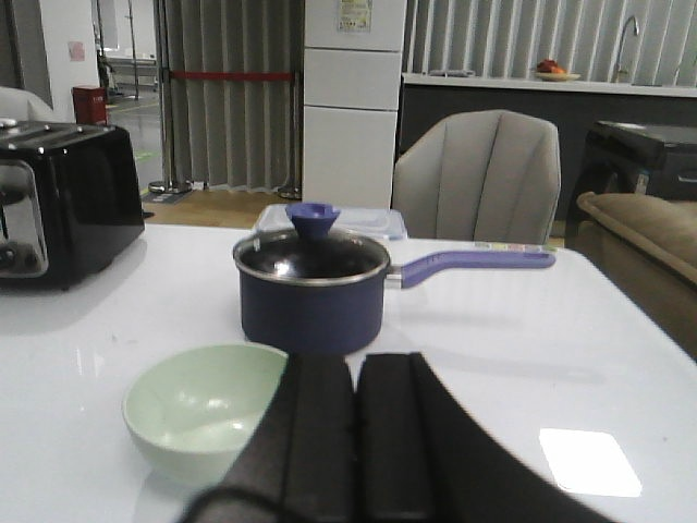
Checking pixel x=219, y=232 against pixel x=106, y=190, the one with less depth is pixel x=106, y=190.
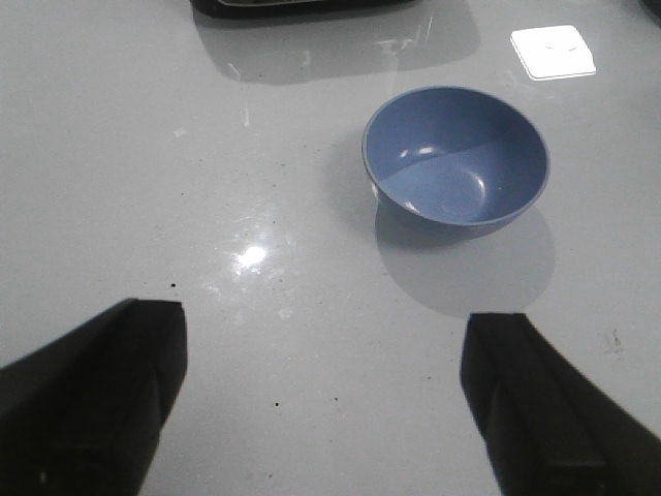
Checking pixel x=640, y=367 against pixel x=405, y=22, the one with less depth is pixel x=640, y=367.
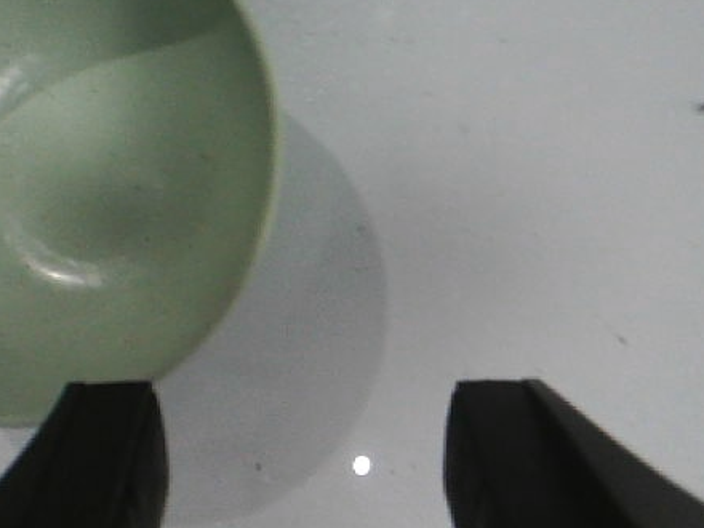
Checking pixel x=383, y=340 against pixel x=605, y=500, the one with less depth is pixel x=605, y=500.
